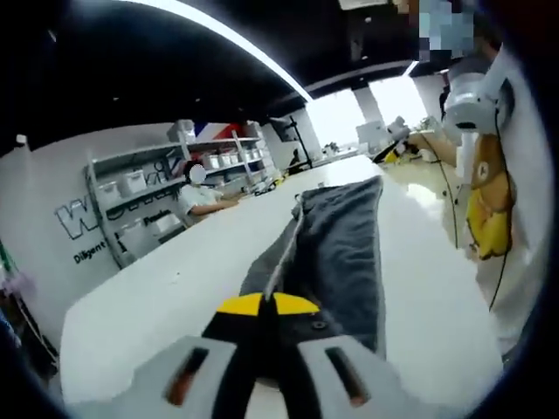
Which one is deeper in the image, point (136, 152) or point (128, 128)?
Answer: point (128, 128)
Which one is deeper in the image, point (365, 119) or point (133, 168)?
Answer: point (365, 119)
Which one is deeper in the image, point (141, 217) or point (363, 163)?
Answer: point (141, 217)
Please compute the straight-line distance between point (133, 168) and point (363, 163). (in meters) Number only.
Answer: 2.96
please estimate depth for point (152, 176)
(in meters) Number only.
Answer: 2.46
